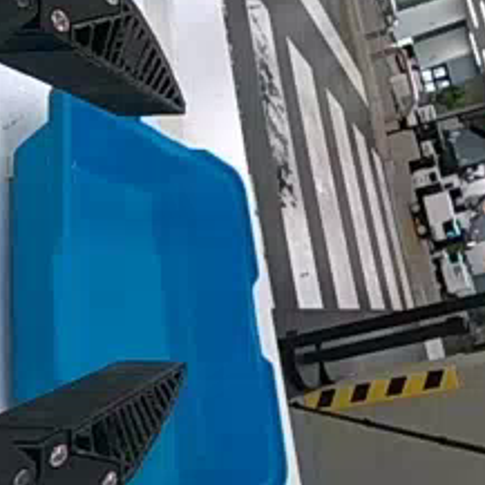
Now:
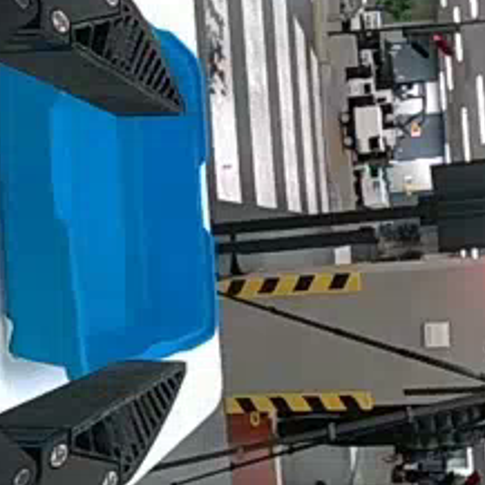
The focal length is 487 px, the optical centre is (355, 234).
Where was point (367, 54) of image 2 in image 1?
[427, 145]
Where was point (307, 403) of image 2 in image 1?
out of view
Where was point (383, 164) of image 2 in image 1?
[461, 248]
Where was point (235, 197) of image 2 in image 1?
[317, 304]
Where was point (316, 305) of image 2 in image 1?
[413, 409]
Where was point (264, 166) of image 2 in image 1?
[342, 268]
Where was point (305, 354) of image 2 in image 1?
[408, 466]
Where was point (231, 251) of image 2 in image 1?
[317, 360]
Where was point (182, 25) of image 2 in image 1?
[232, 143]
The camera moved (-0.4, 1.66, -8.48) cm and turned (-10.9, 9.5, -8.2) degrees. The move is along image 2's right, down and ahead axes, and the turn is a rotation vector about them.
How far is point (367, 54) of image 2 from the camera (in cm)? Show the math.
In image 1: (427, 145)
Lens distortion: small
Corrected for the turn = (427, 145) rotated by (10.9, -9.5, 8.2) degrees = (367, 53)
Parallax in y = 53 - 54 = -1 px, too small to triangulate
Estimated depth ≈ 695.7 cm
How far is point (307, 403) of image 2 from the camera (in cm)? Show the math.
In image 1: out of view, so can't triangulate
Estimated depth ≈ 255.9 cm
